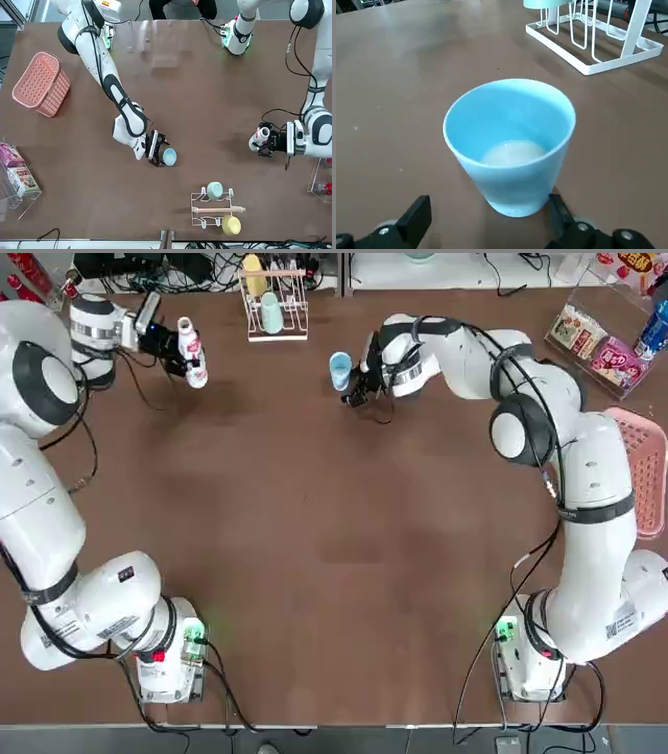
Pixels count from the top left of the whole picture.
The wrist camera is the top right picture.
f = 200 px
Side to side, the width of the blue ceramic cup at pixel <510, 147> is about 0.076 m.
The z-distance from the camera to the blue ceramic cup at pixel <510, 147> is 0.174 m.
